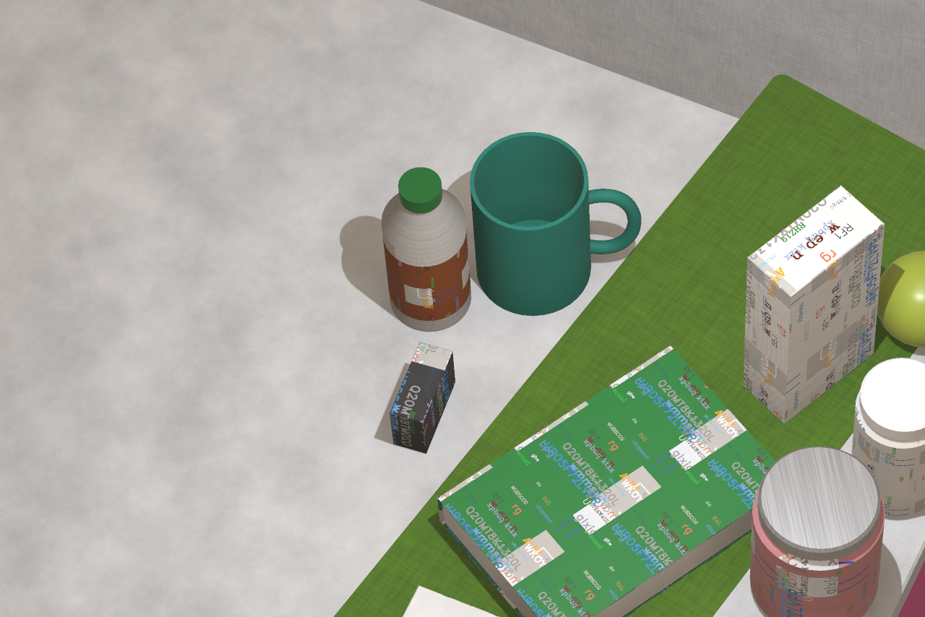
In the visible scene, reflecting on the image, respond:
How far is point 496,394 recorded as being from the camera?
2.780 metres

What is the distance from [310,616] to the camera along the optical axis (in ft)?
8.831

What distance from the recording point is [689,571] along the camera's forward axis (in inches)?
106.13

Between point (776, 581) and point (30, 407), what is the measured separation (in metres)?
0.556

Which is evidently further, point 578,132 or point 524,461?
point 578,132

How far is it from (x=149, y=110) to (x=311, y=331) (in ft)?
0.766

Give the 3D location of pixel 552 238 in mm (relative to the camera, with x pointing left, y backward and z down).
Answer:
(-63, -2732, -49)

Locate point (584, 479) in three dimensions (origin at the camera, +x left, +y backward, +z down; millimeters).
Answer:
(-84, -2701, 118)

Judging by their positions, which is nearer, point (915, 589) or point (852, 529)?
point (852, 529)

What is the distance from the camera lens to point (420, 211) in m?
2.703

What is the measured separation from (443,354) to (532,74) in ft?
0.923

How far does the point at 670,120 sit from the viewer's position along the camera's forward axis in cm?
289.8

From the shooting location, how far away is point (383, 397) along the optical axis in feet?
9.128

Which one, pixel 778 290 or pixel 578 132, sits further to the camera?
pixel 578 132

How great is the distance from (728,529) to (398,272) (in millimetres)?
296

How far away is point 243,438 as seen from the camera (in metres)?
2.769

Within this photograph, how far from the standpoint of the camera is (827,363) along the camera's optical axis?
2736 millimetres
